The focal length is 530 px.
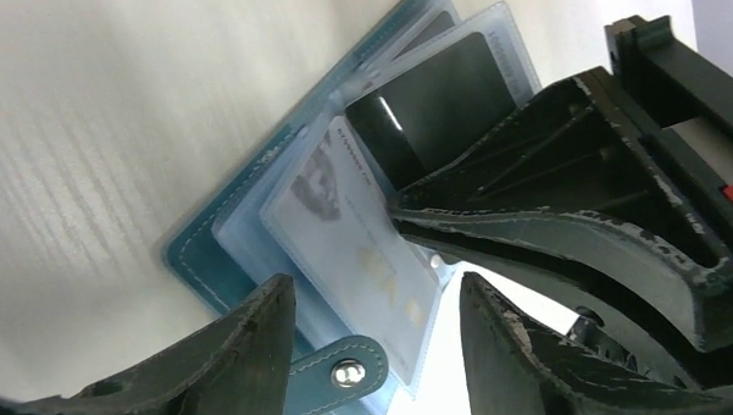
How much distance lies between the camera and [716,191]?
0.107m

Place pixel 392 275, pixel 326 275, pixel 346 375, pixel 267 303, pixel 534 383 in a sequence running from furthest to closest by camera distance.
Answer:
pixel 392 275 > pixel 326 275 > pixel 346 375 > pixel 267 303 > pixel 534 383

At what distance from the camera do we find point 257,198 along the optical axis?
0.516 ft

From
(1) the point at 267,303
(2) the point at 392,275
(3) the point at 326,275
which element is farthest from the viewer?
(2) the point at 392,275

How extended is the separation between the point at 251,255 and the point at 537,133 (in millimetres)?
102

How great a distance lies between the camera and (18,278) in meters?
0.125

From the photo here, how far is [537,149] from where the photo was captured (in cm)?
16.4

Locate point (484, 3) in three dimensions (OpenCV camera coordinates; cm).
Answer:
(5.7, -9.8, 25.3)

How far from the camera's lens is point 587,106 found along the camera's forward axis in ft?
0.531

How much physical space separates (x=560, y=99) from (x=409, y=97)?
0.165 feet

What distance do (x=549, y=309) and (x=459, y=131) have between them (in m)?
0.158

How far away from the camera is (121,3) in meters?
0.141

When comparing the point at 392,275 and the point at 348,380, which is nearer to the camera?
the point at 348,380

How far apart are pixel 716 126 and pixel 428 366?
149mm

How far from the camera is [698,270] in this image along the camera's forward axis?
100mm

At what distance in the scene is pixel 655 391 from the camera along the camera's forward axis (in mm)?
67

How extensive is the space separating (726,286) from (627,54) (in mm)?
85

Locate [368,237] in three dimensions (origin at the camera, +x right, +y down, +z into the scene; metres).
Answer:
(0.001, 0.011, 0.186)

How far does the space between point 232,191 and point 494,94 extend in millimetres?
94

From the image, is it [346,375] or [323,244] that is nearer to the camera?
[346,375]

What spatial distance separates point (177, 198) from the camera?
0.151 meters

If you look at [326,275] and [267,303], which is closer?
[267,303]

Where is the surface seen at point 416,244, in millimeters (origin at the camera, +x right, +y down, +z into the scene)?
(19, 14, 197)
